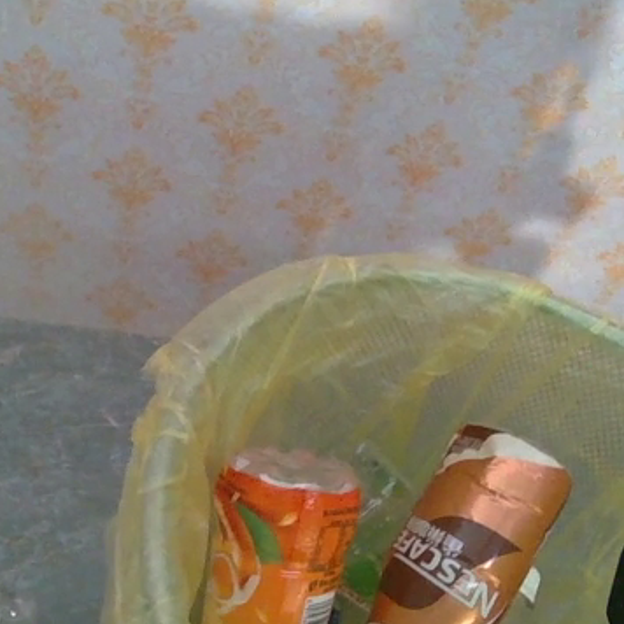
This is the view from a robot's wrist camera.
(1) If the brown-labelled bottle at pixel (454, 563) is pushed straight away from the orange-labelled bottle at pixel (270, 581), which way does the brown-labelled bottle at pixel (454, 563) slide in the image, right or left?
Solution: Right.
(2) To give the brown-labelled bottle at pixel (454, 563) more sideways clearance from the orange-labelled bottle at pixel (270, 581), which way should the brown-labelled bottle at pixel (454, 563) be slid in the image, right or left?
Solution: Right.
